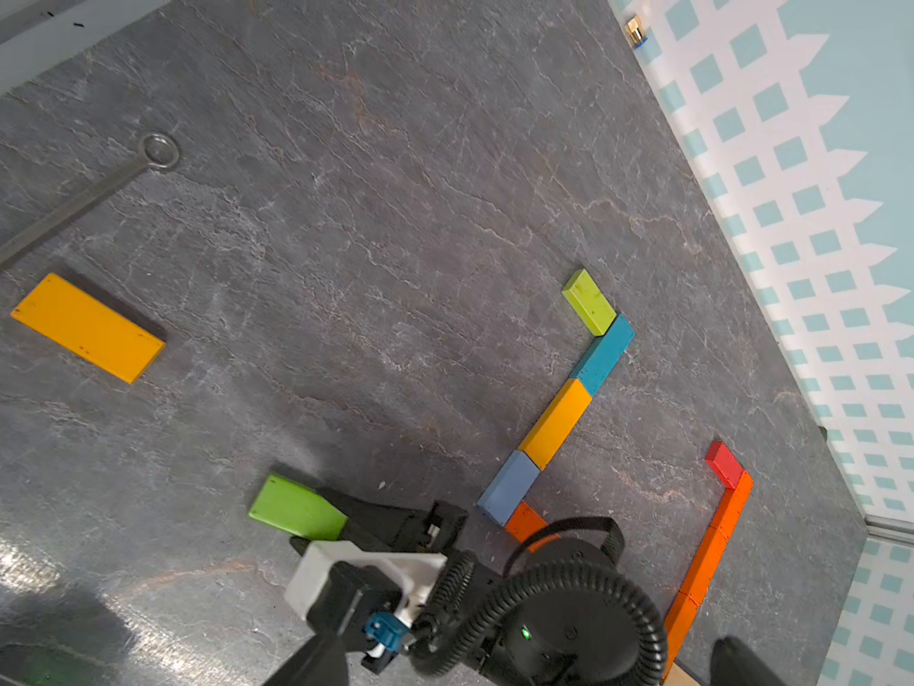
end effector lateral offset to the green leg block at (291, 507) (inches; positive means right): -6
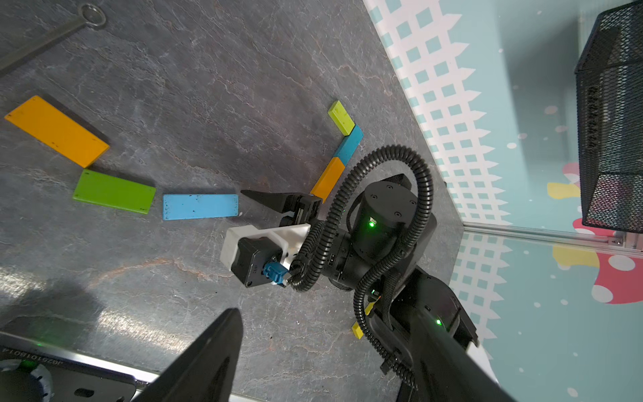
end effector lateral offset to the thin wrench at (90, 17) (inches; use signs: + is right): -9
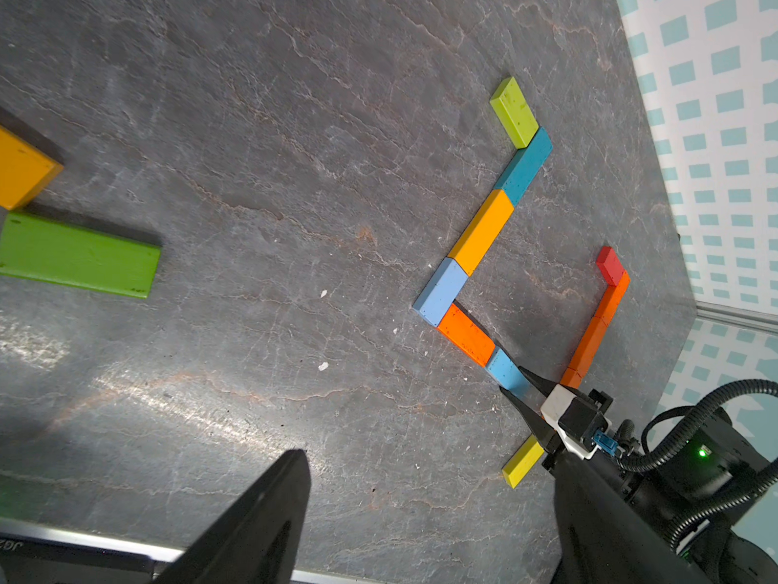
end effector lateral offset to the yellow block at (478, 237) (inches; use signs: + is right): 2
